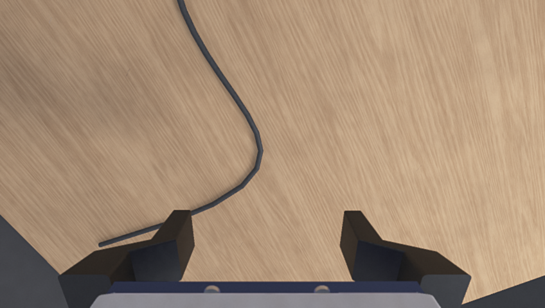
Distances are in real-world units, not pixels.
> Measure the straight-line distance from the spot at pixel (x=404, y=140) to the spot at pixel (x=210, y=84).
184 mm
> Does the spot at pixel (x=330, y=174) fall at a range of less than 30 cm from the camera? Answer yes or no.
yes
